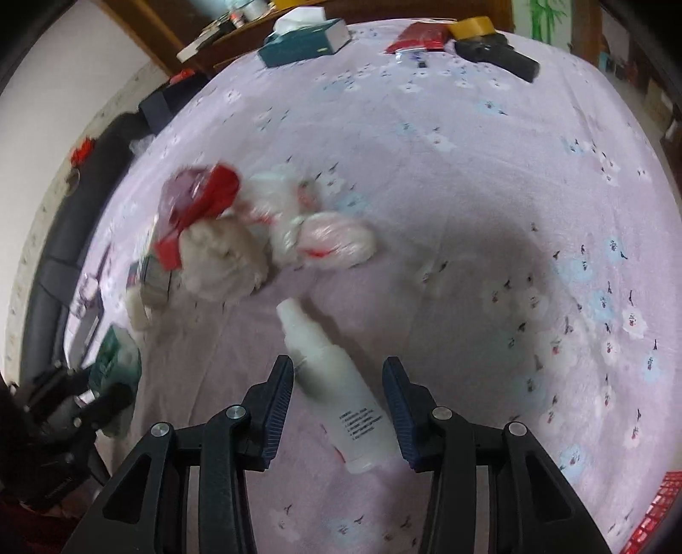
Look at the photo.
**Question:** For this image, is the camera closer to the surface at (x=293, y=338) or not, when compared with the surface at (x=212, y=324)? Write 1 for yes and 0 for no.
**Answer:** 1

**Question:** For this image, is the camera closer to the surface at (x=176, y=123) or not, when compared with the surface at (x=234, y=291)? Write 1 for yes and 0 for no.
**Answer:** 0

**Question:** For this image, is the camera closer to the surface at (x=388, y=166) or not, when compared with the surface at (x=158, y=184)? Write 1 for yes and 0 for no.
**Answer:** 1

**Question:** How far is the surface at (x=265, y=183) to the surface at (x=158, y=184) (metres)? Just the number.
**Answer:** 0.302

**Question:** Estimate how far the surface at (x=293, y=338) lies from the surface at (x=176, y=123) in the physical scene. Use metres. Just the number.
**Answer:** 0.586

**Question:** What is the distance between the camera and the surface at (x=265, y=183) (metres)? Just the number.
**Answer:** 0.148

